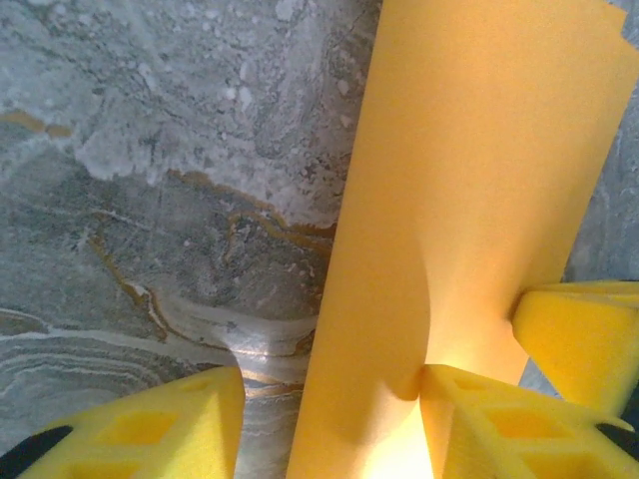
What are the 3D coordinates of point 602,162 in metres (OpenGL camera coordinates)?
(0.087, 0.024, -0.121)

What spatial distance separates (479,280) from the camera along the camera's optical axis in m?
0.106

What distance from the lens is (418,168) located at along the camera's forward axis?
0.085 m

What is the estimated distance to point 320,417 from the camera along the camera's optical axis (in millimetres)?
99

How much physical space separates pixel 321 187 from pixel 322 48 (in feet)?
0.092

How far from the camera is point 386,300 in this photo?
0.091 metres

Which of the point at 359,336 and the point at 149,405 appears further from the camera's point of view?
the point at 359,336

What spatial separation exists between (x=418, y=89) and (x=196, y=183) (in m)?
0.049

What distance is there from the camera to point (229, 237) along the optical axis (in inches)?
3.22

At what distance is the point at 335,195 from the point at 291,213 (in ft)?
0.037

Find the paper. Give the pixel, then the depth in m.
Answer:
[469, 180], 0.093 m

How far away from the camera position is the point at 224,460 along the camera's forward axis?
0.257 feet

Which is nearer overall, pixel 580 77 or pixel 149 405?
pixel 149 405

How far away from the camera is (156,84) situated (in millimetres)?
68

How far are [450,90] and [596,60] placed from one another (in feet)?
0.177

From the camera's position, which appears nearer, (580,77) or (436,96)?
(436,96)

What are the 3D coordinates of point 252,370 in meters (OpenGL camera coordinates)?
(-0.017, -0.031, -0.094)

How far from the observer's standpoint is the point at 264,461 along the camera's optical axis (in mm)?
105
